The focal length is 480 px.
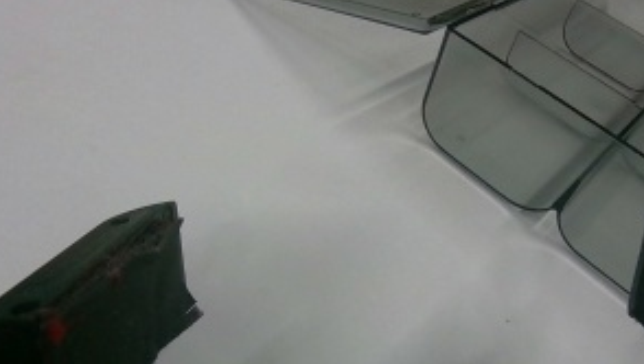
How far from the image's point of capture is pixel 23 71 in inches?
7.02

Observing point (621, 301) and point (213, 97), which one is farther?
point (213, 97)

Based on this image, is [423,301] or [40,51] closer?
[423,301]

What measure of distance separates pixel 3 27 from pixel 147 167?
9.2 cm

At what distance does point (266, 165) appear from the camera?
0.163m

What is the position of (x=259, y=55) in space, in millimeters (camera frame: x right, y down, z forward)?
(-25, -52, 203)

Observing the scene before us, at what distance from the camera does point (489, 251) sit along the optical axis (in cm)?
15.0

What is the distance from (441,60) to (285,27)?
3.50 inches

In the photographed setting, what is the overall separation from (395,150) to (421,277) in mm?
54

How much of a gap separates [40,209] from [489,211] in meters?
0.140

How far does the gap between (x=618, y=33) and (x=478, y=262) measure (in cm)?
19.8

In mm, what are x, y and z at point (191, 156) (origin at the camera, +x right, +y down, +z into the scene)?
(-42, -8, 161)

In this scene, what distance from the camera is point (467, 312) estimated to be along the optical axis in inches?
5.29

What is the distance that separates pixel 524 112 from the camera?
14.3 centimetres

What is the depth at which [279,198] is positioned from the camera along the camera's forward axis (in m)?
0.154

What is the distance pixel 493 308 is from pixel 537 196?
0.044m

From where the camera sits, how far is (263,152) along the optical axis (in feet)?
0.547

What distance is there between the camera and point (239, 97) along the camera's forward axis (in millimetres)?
184

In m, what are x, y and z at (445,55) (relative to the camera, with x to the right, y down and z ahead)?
(0.041, -0.041, 0.155)

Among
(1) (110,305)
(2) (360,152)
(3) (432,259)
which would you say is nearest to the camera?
(1) (110,305)

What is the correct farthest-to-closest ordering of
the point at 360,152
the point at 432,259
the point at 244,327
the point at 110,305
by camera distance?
the point at 360,152
the point at 432,259
the point at 244,327
the point at 110,305

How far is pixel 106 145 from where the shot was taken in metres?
0.160

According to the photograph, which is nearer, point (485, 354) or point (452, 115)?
point (485, 354)
